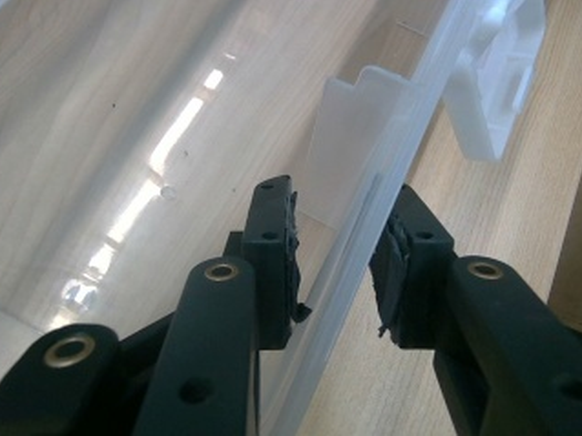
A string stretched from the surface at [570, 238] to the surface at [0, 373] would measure 25.5cm.
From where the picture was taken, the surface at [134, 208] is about 17.4cm away.
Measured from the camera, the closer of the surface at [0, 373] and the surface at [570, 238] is the surface at [0, 373].
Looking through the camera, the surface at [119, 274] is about 16.5cm away.
